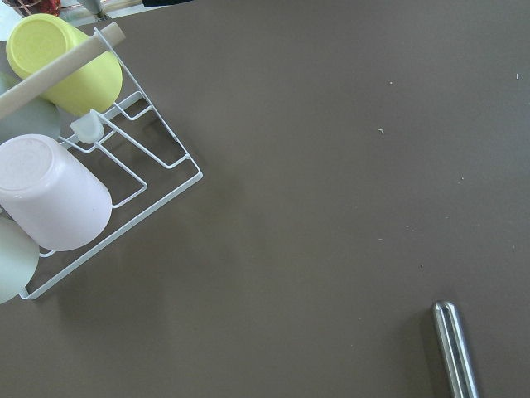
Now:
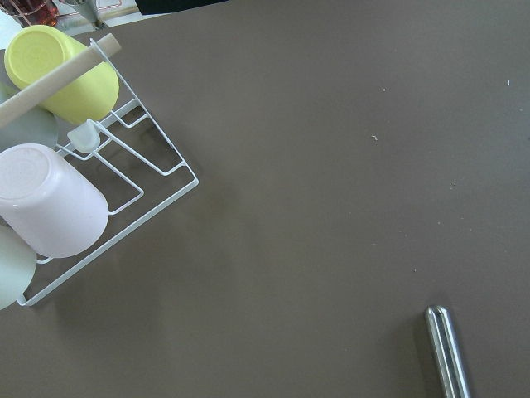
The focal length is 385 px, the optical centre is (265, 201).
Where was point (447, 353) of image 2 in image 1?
[454, 349]
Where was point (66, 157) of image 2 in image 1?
[69, 149]
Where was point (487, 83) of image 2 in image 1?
[496, 76]
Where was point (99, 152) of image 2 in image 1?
[103, 144]
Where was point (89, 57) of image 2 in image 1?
[92, 46]
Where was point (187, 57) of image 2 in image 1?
[191, 49]
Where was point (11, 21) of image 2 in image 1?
[12, 13]
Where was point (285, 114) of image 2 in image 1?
[290, 106]
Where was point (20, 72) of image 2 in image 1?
[22, 61]
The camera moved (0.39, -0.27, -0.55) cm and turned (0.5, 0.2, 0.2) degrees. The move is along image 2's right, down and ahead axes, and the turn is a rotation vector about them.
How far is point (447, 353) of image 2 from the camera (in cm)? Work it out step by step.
Match in image 1: (454, 349)
Lens distortion: small
Without the rotation = (454, 349) rotated by (-0.5, -0.2, -0.2) degrees = (453, 352)
Shift in x = 453 - 447 = 6 px, too small to triangulate
Depth ≈ 36.6 cm
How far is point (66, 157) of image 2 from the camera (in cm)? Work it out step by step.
Match in image 1: (69, 149)
Lens distortion: small
Without the rotation = (69, 149) rotated by (-0.5, -0.2, -0.2) degrees = (67, 153)
Shift in y = 153 - 157 = -4 px, too small to triangulate
Depth ≈ 46.0 cm
